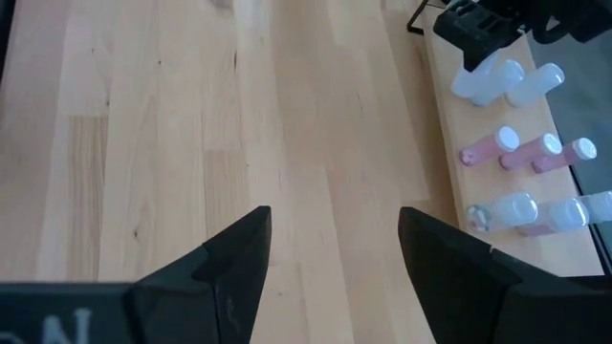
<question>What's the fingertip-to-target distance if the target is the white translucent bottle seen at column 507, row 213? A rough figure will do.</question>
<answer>Roughly 11 in.</answer>
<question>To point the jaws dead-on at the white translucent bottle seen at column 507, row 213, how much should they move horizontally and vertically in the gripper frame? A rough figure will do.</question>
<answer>Right: 8 in and down: 4 in.</answer>
